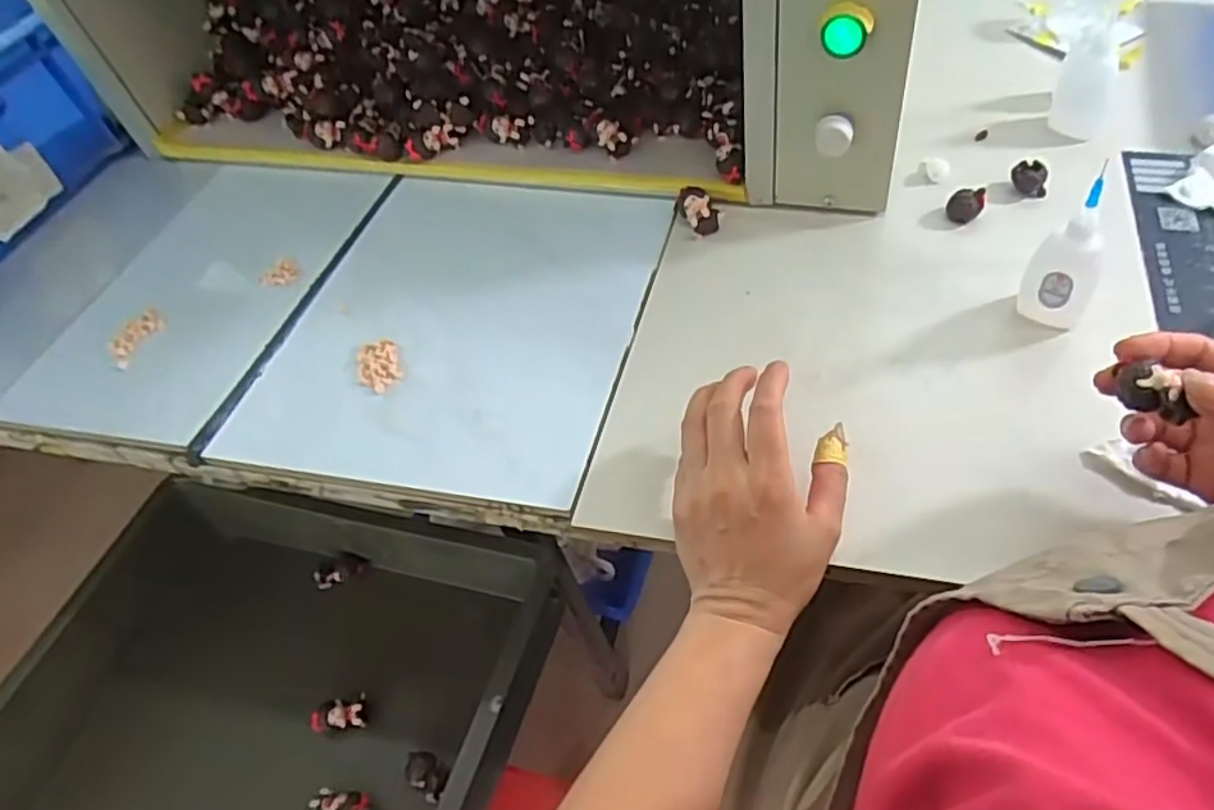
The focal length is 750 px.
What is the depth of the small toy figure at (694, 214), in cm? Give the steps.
Endpoints: (697, 186), (697, 235)
True size: about 3.8 cm
Size in the image = 235 - 186 = 49 px
Distance = focal length * true size / size in the image = 750 * 3.8 / 49 = 58.2 cm
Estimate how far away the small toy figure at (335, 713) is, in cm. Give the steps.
Endpoints: (309, 718), (368, 710)
True size: about 5.2 cm
Size in the image = sqrt((368 - 309)^2 + (718 - 710)^2) = 60 px
Distance = focal length * true size / size in the image = 750 * 5.2 / 60 = 65.0 cm
